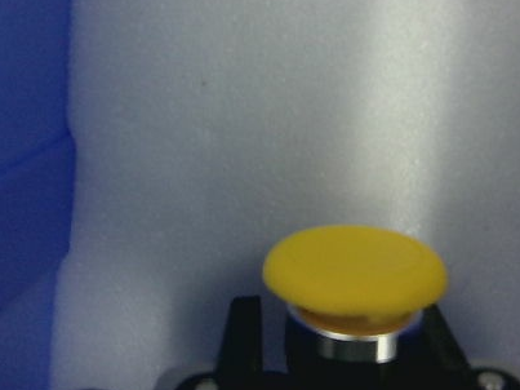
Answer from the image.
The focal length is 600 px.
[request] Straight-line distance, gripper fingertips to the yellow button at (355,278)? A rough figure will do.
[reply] 2 centimetres.
